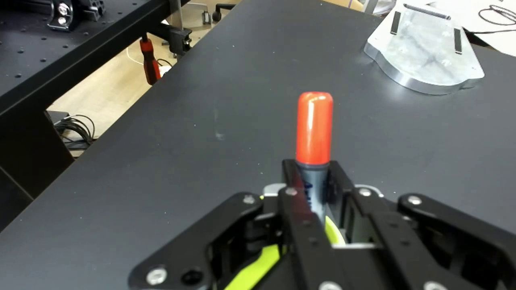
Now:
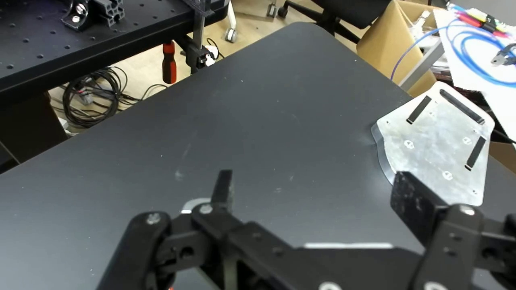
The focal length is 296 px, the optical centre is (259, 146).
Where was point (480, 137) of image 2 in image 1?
[454, 29]
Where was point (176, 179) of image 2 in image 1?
[218, 139]
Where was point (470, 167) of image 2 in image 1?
[460, 52]
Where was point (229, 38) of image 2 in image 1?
hidden
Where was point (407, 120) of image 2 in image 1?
[391, 32]
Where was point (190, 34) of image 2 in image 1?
[166, 20]
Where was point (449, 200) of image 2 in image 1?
[458, 80]
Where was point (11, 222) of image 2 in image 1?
[81, 224]
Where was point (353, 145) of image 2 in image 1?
[356, 67]
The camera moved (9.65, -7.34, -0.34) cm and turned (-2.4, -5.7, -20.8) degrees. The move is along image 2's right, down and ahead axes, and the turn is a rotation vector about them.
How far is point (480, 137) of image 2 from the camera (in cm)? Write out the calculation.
In image 1: (454, 29)
Lens distortion: small
With the camera's turn undone = (454, 29) rotated by (2.4, 5.7, 20.8) degrees = (537, 95)
Parallax in x = 537 - 480 = 57 px
Pixels from centre = 537 - 259 = 278 px
Depth = (focal length × move right - pixels from centre × move ahead) / parallax = (296 × 9.65 - 278 × (-0.34)) / 57 = (2856.4 - (-94.52)) / 57 = 2950.92 / 57 = 51.8 cm
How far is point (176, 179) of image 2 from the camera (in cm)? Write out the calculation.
In image 1: (218, 139)
Lens distortion: small
With the camera's turn undone = (218, 139) rotated by (2.4, 5.7, 20.8) degrees = (254, 118)
Parallax in x = 254 - 176 = 78 px
Pixels from centre = 254 - 259 = -5 px
Depth = (focal length × move right - pixels from centre × move ahead) / parallax = (296 × 9.65 - (-5) × (-0.34)) / 78 = (2856.4 - 1.7) / 78 = 2854.7 / 78 = 36.6 cm
